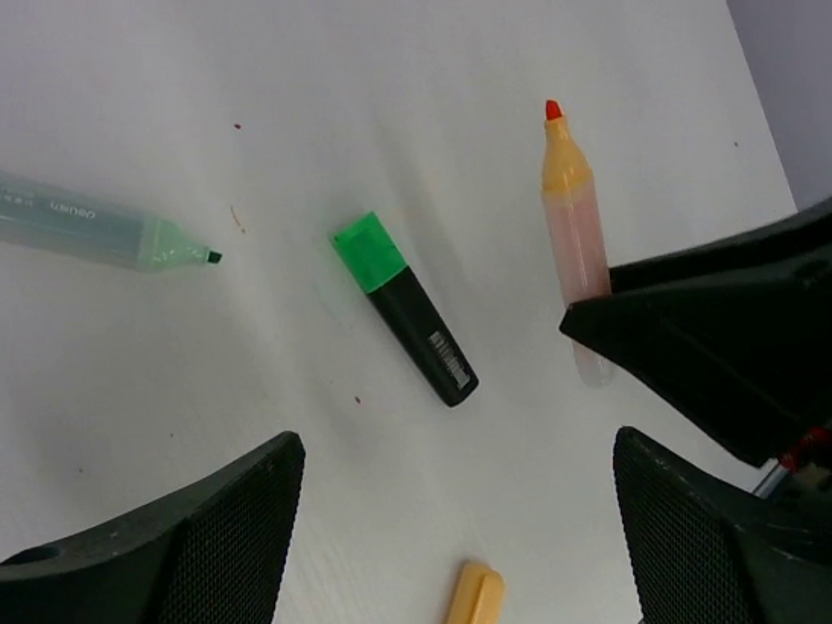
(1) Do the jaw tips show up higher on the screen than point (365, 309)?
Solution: No.
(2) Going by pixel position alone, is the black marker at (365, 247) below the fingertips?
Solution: No.
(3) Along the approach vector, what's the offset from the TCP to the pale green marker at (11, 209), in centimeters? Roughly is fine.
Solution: Something like 10 cm.
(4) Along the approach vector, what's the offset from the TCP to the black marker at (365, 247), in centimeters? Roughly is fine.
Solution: Something like 15 cm.
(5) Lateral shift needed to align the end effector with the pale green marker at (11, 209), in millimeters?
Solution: It comes to 157 mm to the left.
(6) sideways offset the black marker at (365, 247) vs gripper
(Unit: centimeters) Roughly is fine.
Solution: Close to 4 cm to the left.
